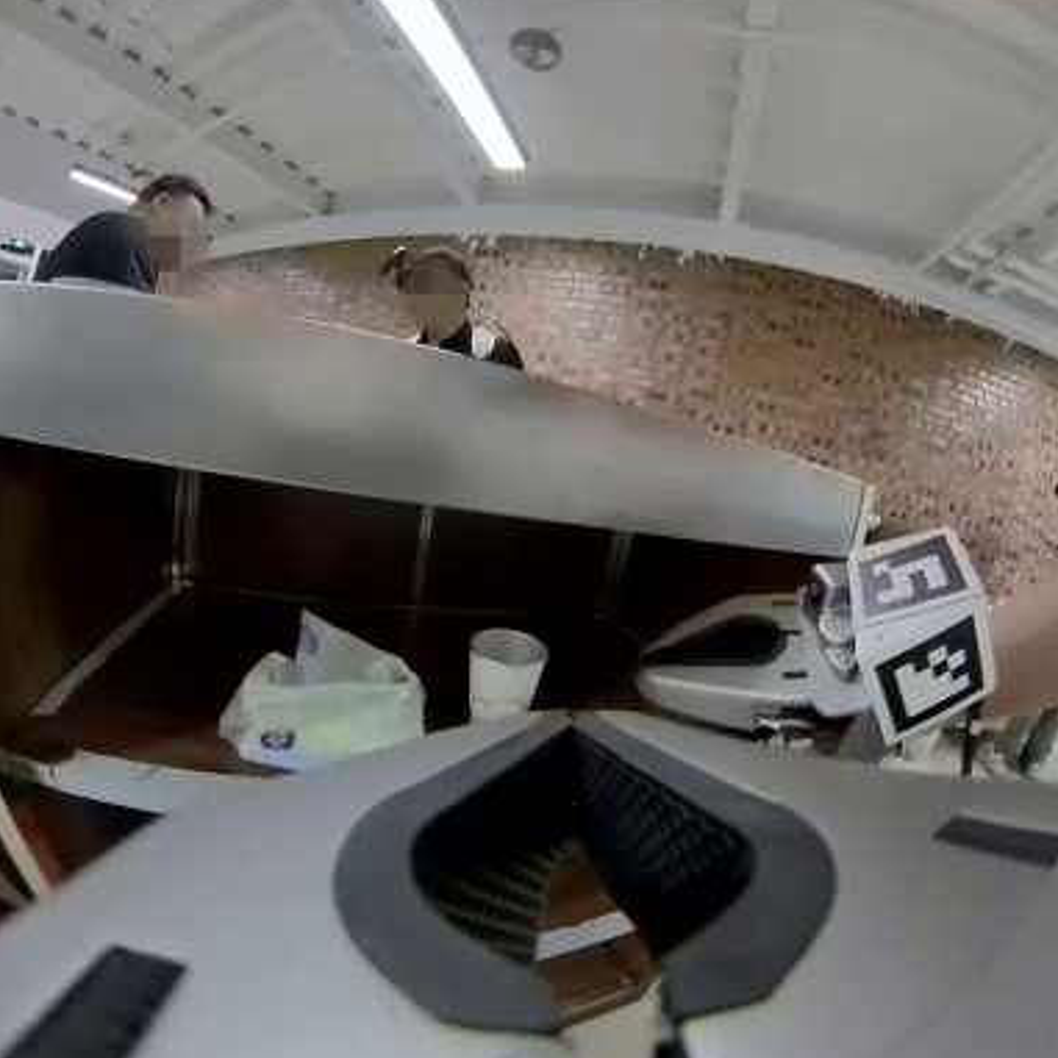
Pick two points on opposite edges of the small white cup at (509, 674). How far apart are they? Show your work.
True size ~ 6.4 cm
Endpoints: (470, 674), (542, 674)
Size in the image = 542 - 470 = 72 px
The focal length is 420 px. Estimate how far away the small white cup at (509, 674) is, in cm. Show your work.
Distance = focal length * true size / size in the image = 420 * 6.4 / 72 = 37.3 cm
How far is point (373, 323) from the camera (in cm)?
252.7
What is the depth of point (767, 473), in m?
0.311
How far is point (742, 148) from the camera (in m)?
1.466
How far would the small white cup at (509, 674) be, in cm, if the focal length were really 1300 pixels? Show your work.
Distance = focal length * true size / size in the image = 1300 * 6.4 / 72 = 115.6 cm
